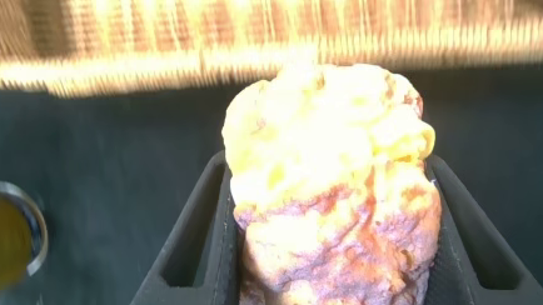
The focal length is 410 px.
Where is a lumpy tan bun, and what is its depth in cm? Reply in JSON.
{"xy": [327, 238], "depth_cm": 8.5}
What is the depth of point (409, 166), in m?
0.093
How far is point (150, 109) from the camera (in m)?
0.258
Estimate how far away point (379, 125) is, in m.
0.095
